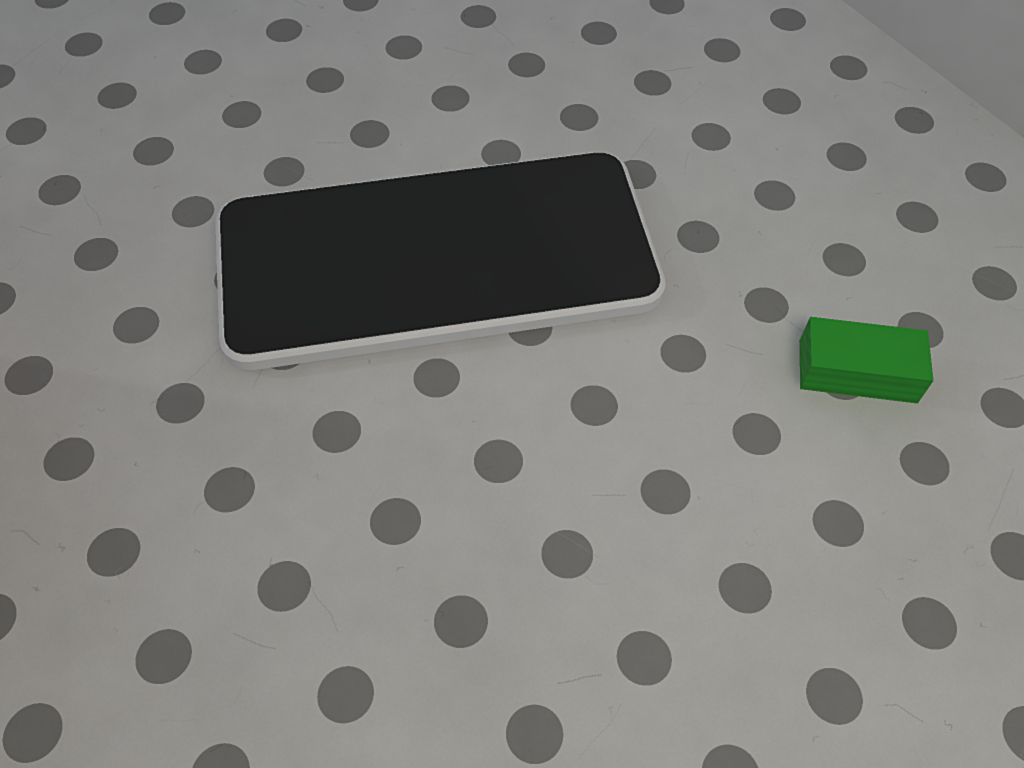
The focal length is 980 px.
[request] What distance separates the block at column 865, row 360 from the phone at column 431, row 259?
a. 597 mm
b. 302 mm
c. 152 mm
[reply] c.
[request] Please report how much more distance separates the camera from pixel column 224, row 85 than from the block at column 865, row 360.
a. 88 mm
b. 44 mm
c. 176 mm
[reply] a.
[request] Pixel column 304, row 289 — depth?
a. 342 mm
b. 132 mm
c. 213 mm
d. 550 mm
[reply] a.
